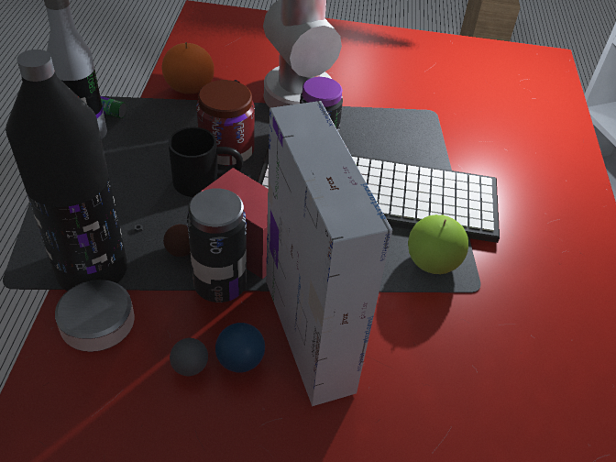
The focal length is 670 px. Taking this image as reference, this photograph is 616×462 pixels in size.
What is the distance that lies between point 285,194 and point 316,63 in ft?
1.423

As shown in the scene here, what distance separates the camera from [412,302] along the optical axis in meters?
0.876

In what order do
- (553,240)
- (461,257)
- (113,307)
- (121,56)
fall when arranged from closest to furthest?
1. (113,307)
2. (461,257)
3. (553,240)
4. (121,56)

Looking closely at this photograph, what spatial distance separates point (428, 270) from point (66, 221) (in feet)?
1.462

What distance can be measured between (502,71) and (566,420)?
721 mm

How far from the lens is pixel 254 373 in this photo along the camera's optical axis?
0.792 m

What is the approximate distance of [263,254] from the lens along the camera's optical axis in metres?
0.849

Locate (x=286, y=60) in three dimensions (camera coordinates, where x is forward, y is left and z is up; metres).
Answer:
(1.049, 0.033, 0.264)

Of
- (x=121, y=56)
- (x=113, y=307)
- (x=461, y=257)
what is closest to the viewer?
(x=113, y=307)

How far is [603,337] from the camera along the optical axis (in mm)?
853

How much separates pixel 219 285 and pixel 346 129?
40.4 cm

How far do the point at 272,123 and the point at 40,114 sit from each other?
224 millimetres

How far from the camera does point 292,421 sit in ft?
2.472

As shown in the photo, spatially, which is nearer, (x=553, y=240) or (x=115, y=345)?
(x=115, y=345)

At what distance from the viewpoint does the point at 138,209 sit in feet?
3.141

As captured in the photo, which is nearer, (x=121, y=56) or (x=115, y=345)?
(x=115, y=345)

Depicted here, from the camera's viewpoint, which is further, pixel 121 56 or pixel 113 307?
pixel 121 56

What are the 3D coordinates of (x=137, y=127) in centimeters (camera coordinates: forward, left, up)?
(107.7, 26.7, 16.2)

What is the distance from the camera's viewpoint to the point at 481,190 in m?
1.003

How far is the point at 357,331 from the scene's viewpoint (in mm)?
676

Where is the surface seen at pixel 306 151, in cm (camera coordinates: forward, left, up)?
(63.5, 0.1, 7.5)

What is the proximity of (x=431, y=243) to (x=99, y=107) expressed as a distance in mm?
532

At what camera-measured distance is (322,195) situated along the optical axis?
596mm
